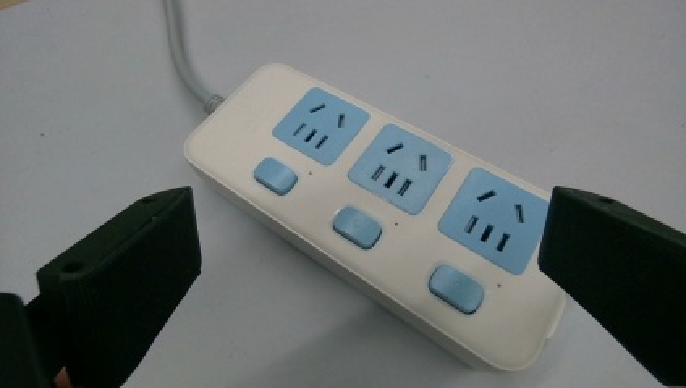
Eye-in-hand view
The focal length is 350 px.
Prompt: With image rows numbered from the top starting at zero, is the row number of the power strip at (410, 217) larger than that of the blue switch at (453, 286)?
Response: no

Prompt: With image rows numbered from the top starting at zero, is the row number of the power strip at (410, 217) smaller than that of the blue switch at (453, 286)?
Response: yes

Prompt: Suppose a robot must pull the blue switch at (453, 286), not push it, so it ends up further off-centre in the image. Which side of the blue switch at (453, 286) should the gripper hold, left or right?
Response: right

